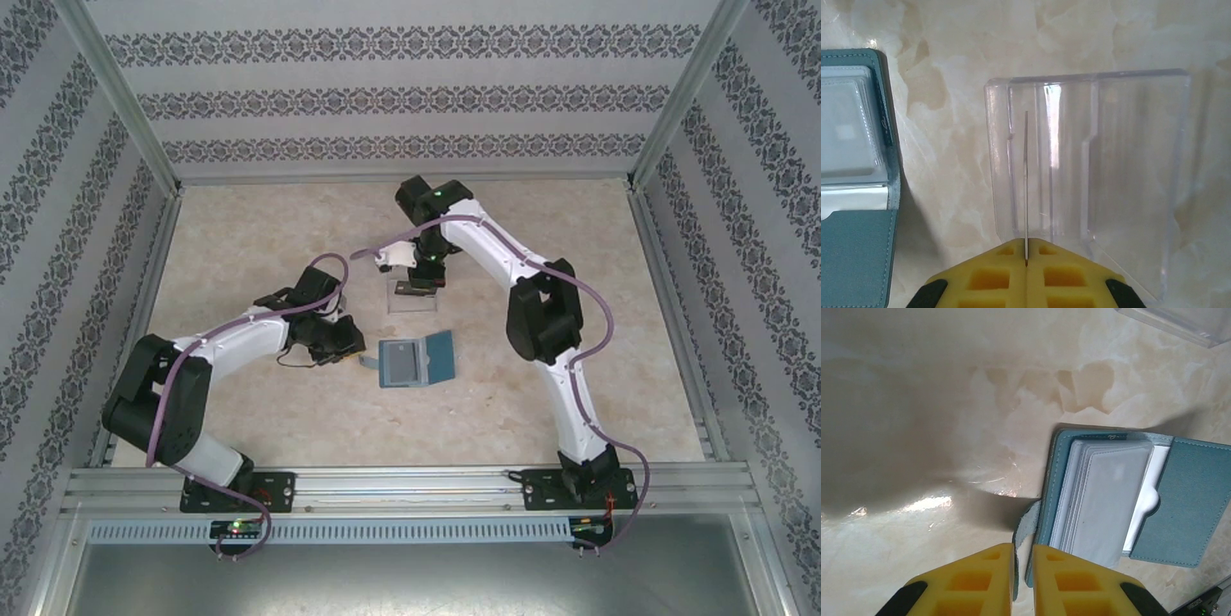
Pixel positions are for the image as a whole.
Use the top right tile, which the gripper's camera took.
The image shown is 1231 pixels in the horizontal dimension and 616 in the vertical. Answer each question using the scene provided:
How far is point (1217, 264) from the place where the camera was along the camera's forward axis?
0.181 meters

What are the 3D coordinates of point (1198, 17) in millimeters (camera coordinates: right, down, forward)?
(97, -78, 140)

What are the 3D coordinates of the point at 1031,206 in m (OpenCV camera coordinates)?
(0.004, 0.034, 0.170)

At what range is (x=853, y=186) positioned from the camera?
0.162 meters

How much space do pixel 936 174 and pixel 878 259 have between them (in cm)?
6.0

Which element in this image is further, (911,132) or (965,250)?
(965,250)

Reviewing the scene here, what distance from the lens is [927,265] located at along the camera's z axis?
18.5 centimetres

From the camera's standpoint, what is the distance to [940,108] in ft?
0.509

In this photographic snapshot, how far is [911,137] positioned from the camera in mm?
160

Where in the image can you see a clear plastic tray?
(1090, 173)

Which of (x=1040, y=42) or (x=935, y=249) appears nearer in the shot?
(x=1040, y=42)

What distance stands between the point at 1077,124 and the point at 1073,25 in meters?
0.056

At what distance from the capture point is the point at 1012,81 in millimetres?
150

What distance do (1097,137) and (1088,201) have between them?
0.044m

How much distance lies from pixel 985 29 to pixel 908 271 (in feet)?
0.579

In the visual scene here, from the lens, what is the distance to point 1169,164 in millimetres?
162

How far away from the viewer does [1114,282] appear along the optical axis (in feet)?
0.200

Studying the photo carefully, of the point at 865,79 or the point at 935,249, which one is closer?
the point at 865,79
